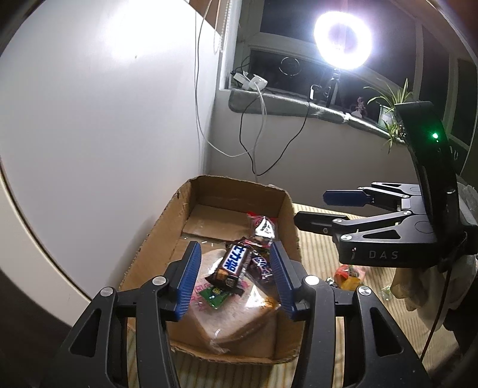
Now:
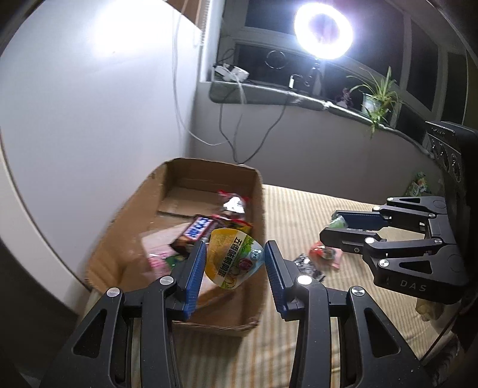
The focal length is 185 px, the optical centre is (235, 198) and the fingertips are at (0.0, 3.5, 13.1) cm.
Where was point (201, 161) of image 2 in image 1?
[228, 179]
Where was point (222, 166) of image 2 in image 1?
[250, 186]
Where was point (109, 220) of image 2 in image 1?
[131, 246]
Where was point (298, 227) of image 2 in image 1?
[325, 249]
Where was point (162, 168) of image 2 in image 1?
[187, 186]
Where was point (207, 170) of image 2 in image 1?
[233, 189]
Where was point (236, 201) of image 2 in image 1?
[266, 225]
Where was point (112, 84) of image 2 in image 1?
[134, 91]
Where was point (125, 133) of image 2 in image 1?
[147, 147]
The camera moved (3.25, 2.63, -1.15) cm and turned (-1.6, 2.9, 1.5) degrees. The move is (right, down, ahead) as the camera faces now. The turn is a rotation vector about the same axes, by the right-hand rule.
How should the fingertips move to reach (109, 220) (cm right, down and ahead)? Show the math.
In image 1: (131, 246)
Lens distortion: too large to triangulate
Depth ≈ 22.5 cm
Right of the camera ≈ -18.7 cm
Down from the camera ≈ 3.2 cm
Offset = (right, down, depth) - fingertips = (-18.7, 3.2, 22.5) - (0.0, 3.5, 13.1) = (-18.7, -0.3, 9.4) cm
Between the fingers? no
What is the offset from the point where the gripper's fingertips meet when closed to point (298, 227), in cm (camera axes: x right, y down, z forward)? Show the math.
In image 1: (325, 249)
Lens distortion: too large to triangulate
Depth ≈ 30.2 cm
Right of the camera ≈ 10.9 cm
Down from the camera ≈ 5.1 cm
Offset = (right, down, depth) - fingertips = (10.9, 5.1, 30.2) - (0.0, 3.5, 13.1) = (10.9, 1.6, 17.1) cm
Between the fingers? no
